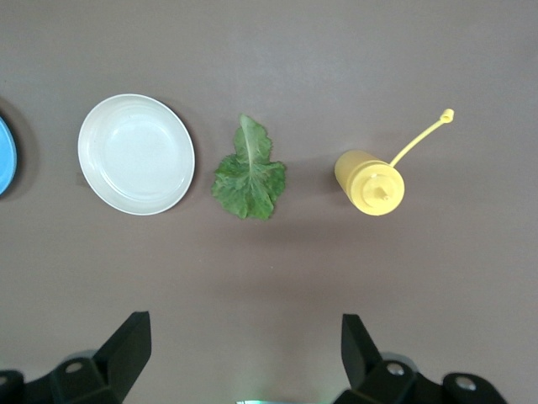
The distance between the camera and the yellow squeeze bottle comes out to 0.37 meters.
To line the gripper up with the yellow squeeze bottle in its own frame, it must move 0.06 meters up.
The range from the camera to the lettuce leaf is 0.53 meters.
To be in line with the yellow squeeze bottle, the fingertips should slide 0.12 meters right.
